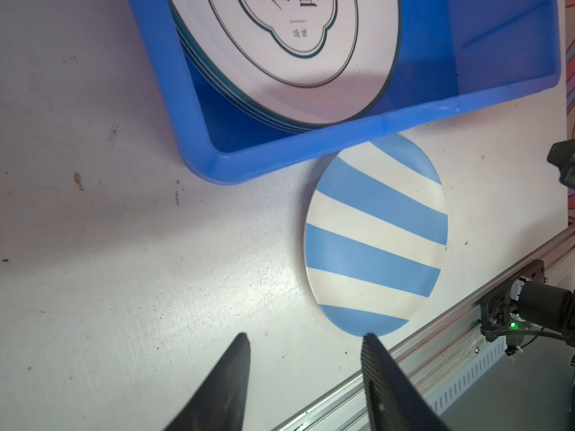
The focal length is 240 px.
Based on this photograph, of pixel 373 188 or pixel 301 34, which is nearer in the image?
pixel 301 34

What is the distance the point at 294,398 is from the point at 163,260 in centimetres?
17.6

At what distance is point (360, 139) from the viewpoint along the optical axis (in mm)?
130

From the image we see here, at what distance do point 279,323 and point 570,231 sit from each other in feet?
2.237

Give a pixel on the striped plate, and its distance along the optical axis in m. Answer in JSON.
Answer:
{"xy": [375, 239], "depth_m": 0.255}

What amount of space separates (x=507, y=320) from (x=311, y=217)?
389 mm

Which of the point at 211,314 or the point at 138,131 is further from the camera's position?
the point at 211,314

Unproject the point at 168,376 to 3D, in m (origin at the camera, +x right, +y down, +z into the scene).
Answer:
(-0.090, 0.115, 0.193)

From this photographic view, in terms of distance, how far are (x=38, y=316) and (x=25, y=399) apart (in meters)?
0.048

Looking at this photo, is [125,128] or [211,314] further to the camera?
[211,314]

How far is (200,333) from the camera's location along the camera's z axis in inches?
7.87

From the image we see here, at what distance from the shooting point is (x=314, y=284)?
22.2 centimetres

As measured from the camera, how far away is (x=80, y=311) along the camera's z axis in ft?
0.558

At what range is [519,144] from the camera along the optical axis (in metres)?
0.375

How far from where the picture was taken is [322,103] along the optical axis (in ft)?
0.633

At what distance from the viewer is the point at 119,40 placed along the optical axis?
0.166 m

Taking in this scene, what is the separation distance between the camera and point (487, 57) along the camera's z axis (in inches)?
10.12

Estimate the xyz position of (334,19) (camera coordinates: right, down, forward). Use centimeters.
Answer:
(4.0, -15.3, 19.7)
